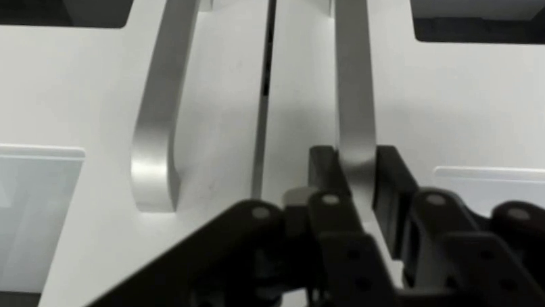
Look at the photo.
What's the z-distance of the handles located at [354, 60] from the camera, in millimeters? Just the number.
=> 181
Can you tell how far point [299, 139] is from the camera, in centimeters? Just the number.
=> 19.1
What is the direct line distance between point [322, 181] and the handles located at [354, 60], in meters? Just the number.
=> 0.057
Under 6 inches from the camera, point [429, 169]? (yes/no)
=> No.
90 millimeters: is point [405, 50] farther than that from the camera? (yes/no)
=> Yes.
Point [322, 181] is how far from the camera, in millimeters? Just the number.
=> 146
